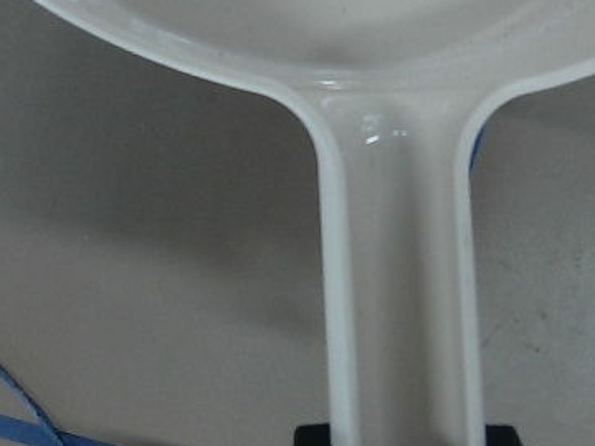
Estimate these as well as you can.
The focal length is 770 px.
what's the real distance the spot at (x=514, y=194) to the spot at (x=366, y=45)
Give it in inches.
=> about 5.0 in
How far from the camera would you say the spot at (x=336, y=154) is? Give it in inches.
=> about 6.1 in
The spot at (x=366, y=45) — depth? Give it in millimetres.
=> about 210 mm
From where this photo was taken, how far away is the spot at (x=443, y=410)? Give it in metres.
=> about 0.145 m
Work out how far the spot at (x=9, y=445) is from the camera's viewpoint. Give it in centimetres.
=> about 32.7 cm
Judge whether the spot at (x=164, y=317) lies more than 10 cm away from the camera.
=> yes
